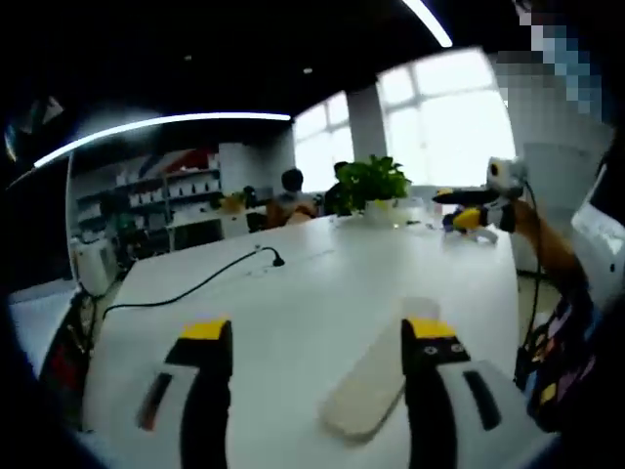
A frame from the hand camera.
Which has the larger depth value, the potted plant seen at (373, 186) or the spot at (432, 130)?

spot at (432, 130)

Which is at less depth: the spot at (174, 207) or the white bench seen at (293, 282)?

white bench seen at (293, 282)

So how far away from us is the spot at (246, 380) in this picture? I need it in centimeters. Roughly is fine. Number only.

19

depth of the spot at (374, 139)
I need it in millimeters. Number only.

2628

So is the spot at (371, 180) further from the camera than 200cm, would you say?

no

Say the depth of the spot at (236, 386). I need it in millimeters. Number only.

175

